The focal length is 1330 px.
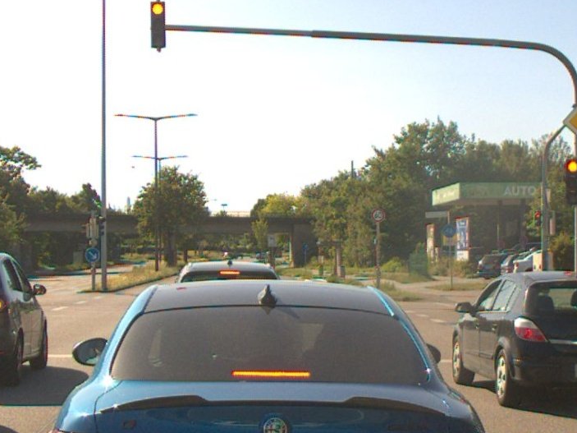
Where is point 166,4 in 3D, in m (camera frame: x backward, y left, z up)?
(-24.26, 2.24, 3.68)

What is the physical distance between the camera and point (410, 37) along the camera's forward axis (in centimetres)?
2489

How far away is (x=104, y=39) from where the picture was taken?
6153 centimetres

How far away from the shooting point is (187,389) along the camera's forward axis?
479 centimetres

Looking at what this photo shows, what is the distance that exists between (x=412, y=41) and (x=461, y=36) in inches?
36.7

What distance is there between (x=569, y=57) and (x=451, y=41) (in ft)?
7.27

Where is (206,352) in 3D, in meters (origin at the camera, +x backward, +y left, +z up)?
(-4.63, 0.29, -0.45)

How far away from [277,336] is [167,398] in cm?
45

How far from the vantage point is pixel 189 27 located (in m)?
24.7

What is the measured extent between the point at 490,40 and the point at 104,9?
38961mm

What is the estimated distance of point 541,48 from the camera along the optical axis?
2507 cm

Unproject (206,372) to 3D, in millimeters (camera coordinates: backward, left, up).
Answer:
(-4616, 289, -520)

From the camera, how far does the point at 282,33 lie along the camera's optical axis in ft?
81.4

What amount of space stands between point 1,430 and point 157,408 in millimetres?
7706

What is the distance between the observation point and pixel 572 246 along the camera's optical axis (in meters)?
62.9

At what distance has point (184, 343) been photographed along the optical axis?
16.3 feet

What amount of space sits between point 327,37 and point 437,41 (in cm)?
209

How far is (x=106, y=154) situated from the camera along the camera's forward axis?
61.3 m
